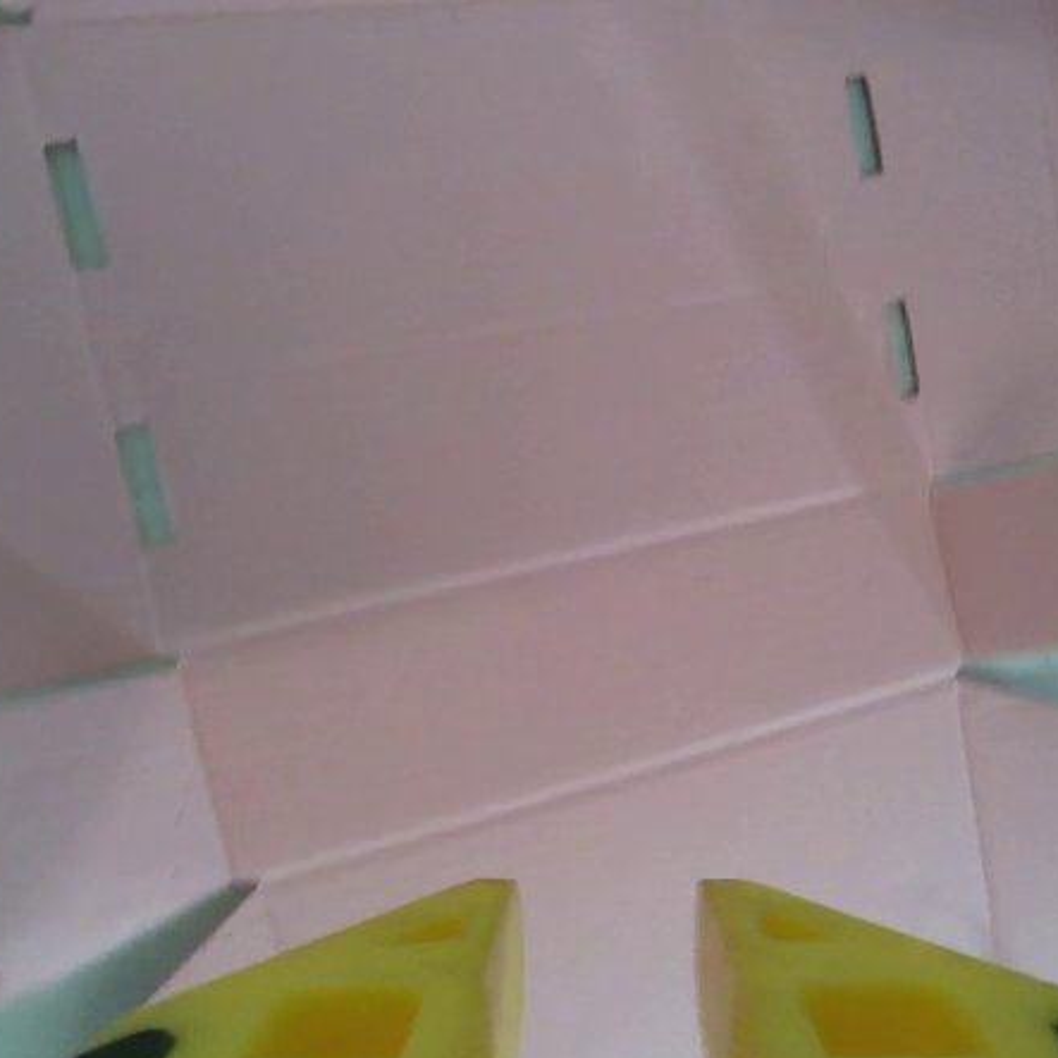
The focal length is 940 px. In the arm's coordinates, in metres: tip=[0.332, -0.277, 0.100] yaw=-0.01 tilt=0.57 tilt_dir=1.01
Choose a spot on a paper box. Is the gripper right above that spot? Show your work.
Paper box: at (567, 478)
Going straight down, the gripper lands at: (461, 783)
Error right in the image: about 0.018 m
Error up in the image: about 0.054 m
Image right, in the arm's axes = (cos(yaw), sin(yaw)) = (cos(-0.01), sin(-0.01)) = (1.000, -0.010)
Image up, in the arm's axes = (-sin(yaw), cos(yaw)) = (0.010, 1.000)
Move = error right * image right + error up * image up = 0.018 * (1.000, -0.010) + 0.054 * (0.010, 1.000) = (0.019, 0.054) m
Goal = tip + move = (0.332, -0.277) + (0.019, 0.054) = (0.351, -0.223) m
Length of the move = sqrt(0.019^2 + 0.054^2) = 0.057 m
Lined up (within 0.02 m)? 0.057 >= 0.02, so no
